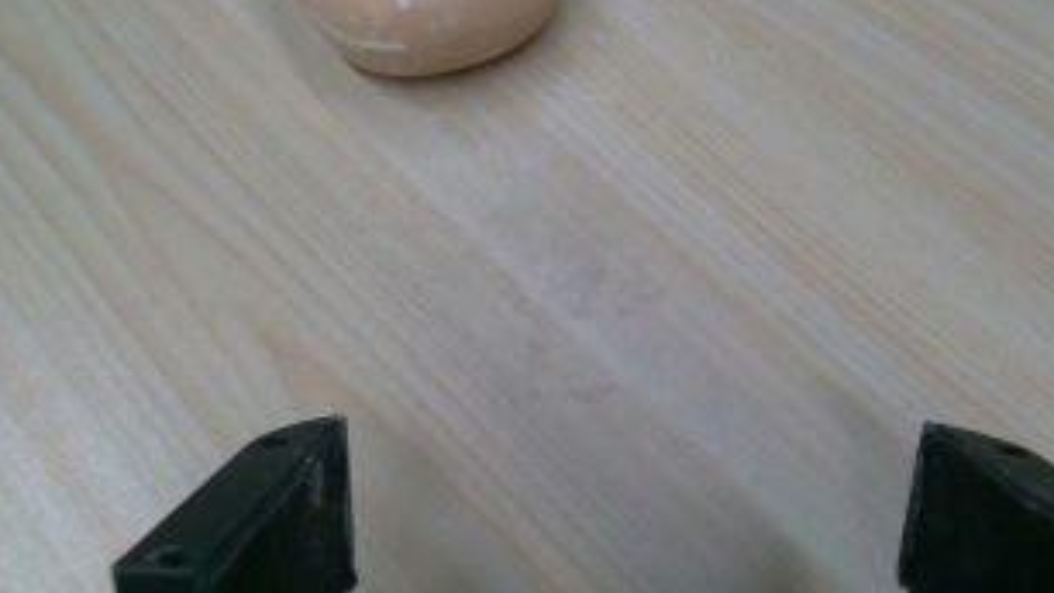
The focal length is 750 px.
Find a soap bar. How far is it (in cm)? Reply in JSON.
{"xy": [401, 32], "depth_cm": 13.4}
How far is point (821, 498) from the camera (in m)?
0.123
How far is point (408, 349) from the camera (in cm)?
13.1
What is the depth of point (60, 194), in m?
0.140
